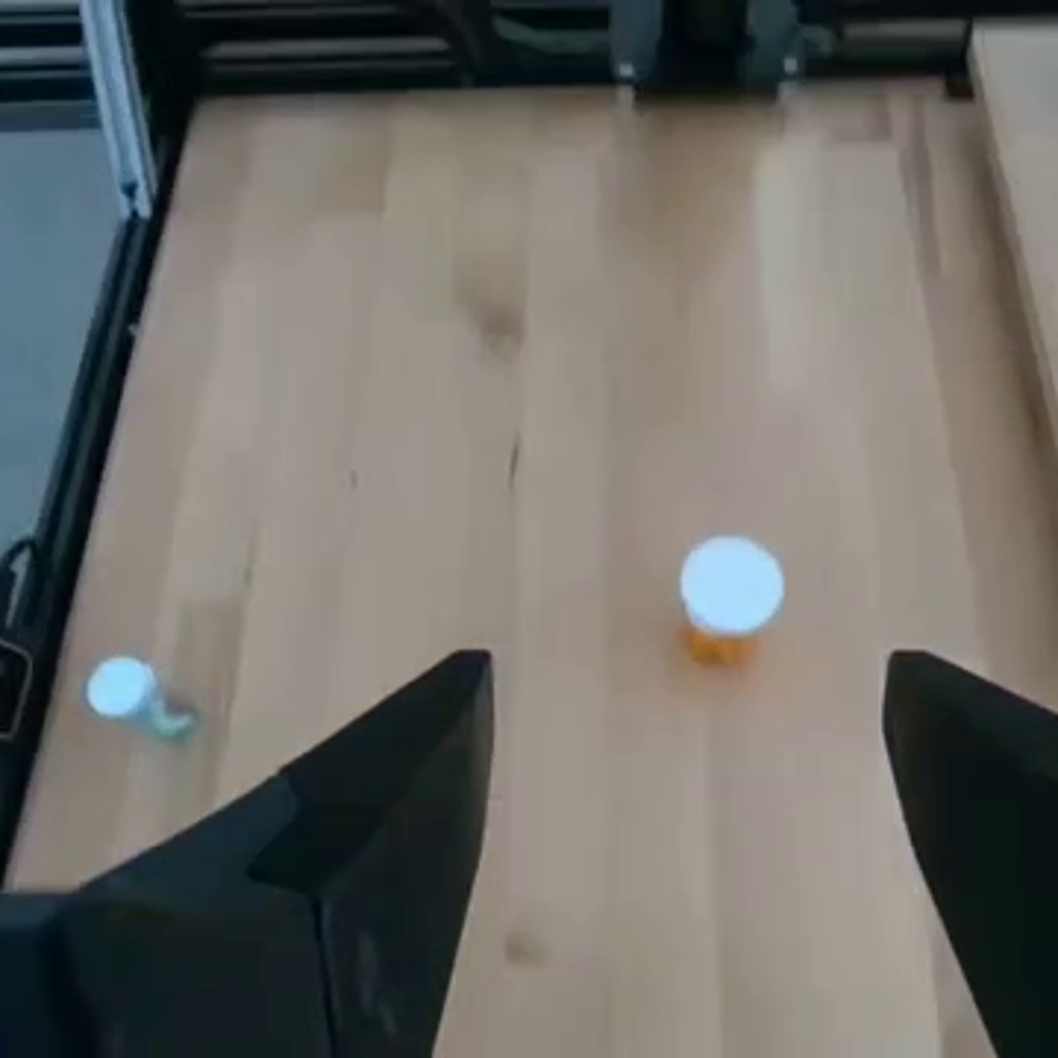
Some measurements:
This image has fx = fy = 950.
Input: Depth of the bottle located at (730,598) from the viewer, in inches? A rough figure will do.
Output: about 16 in
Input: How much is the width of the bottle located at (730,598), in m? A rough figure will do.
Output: about 0.04 m
